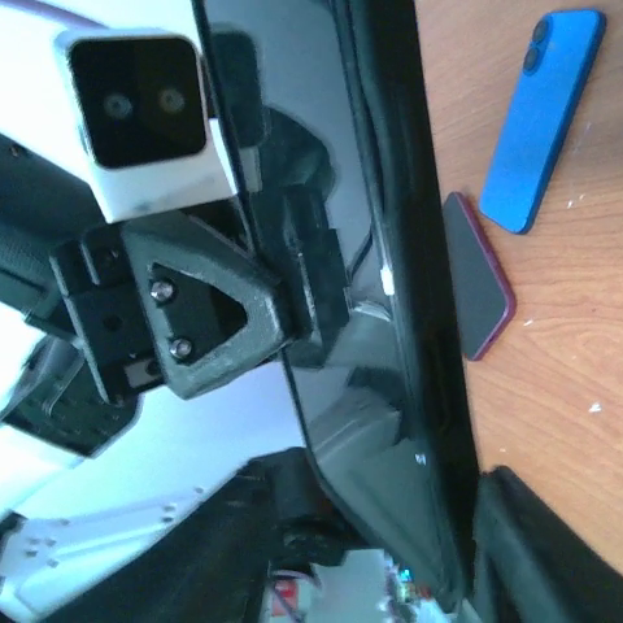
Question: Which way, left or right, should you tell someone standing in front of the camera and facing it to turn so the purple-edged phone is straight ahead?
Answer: left

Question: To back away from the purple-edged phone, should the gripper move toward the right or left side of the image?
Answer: left

